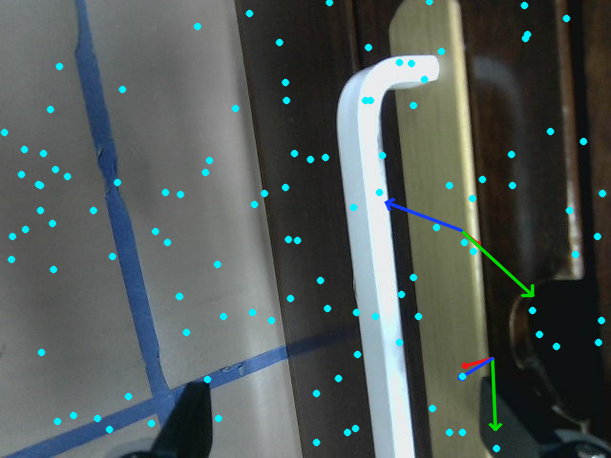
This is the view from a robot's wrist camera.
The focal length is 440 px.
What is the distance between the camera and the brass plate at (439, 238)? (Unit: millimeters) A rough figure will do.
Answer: 142 millimeters.
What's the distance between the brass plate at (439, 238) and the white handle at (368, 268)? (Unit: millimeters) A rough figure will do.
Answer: 27 millimeters.
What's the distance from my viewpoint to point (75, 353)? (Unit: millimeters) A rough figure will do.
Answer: 234 millimeters.
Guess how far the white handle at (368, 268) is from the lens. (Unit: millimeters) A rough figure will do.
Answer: 134 millimeters.
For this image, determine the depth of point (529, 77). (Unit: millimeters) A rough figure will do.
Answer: 114 millimeters.
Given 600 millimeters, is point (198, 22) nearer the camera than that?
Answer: Yes.
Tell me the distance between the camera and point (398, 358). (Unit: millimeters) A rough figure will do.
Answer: 138 millimeters.
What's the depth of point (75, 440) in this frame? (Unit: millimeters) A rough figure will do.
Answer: 239 millimeters.
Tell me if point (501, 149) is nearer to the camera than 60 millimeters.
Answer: No.
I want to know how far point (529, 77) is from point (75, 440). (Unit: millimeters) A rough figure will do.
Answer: 271 millimeters.
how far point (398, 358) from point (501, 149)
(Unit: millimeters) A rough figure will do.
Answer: 69 millimeters.
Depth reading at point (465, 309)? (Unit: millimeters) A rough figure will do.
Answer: 139 millimeters.
